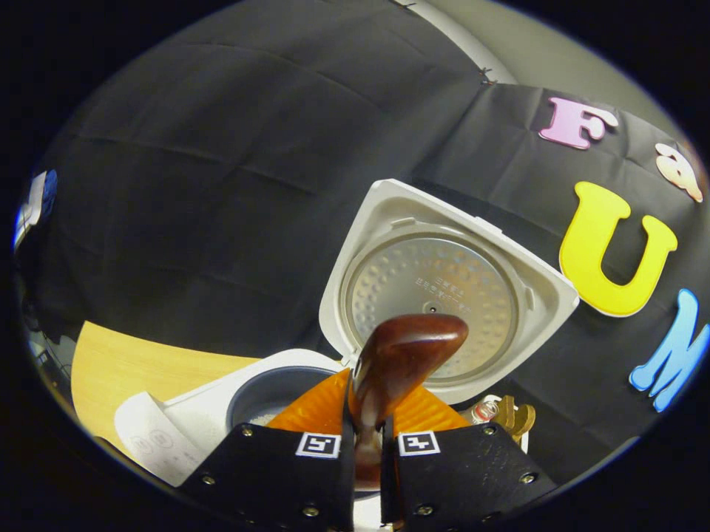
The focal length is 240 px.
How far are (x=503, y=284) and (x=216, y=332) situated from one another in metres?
1.12

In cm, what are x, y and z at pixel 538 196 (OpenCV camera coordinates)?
(48.8, -21.6, 46.6)

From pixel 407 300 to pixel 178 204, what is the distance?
84.1cm

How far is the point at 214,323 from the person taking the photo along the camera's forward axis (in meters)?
0.91

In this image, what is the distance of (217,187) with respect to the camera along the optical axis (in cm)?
71.9

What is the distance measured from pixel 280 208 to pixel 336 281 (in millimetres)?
773

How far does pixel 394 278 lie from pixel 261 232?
815 millimetres

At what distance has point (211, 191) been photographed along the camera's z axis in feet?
2.32

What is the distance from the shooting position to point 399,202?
0.22 metres

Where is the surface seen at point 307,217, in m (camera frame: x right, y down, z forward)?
(-0.193, -0.222, 0.926)

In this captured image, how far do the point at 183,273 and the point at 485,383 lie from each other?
3.179 feet

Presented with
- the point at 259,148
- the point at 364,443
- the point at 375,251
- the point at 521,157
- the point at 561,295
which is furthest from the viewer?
the point at 259,148

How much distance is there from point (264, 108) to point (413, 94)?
636mm

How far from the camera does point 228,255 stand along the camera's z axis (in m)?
0.86

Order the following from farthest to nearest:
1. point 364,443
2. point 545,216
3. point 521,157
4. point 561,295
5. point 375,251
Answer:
1. point 521,157
2. point 545,216
3. point 375,251
4. point 561,295
5. point 364,443

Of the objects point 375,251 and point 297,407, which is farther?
point 375,251

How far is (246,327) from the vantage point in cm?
101.6

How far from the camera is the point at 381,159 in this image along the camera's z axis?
2.768ft

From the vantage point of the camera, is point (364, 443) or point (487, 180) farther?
point (487, 180)

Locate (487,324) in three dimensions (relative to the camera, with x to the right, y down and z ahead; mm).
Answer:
(128, 64, 196)

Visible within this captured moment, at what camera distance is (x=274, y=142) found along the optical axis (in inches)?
30.36

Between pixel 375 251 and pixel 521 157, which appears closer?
pixel 375 251

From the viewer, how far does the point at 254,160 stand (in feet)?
2.50
